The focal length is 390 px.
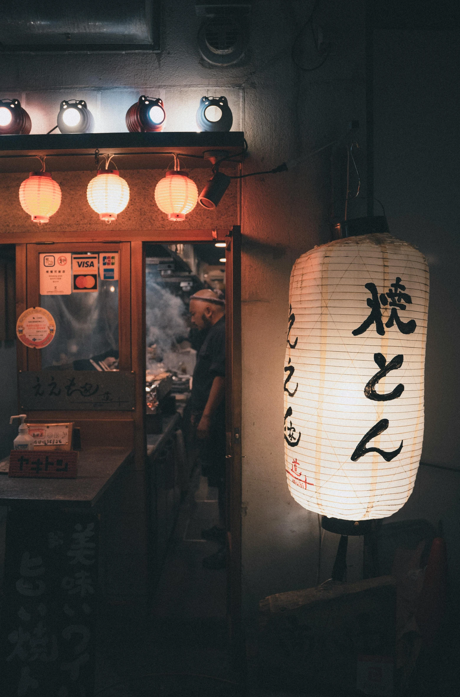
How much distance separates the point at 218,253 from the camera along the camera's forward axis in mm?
10719

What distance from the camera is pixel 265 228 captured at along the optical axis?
373 cm

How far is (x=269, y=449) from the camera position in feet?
12.4

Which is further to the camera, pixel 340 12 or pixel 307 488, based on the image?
pixel 340 12

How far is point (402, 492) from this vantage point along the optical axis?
269 centimetres

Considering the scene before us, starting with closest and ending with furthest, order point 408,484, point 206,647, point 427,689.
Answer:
point 408,484
point 427,689
point 206,647

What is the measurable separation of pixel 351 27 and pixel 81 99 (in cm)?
266

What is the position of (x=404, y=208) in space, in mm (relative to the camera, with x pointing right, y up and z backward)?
(1696, 1367, -3756)

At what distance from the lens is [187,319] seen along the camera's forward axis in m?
9.77

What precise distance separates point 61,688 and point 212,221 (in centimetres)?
401

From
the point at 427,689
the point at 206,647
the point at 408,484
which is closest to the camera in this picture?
the point at 408,484

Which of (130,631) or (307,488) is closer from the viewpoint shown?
(307,488)

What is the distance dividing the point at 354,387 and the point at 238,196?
87.2 inches

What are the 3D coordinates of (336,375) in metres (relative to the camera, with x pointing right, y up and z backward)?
(0.70, -0.18, -2.56)

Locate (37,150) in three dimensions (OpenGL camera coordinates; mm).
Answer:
(-1679, 1721, -3359)

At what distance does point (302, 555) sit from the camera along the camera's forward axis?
379 cm

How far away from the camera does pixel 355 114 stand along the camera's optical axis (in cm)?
365

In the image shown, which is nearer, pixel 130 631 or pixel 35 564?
pixel 35 564

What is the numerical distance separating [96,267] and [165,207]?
1.05 meters

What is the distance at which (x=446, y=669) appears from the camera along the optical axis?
11.2 feet

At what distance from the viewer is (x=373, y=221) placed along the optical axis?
2857 mm

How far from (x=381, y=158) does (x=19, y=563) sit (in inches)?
185

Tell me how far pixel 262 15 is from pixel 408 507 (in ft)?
16.3
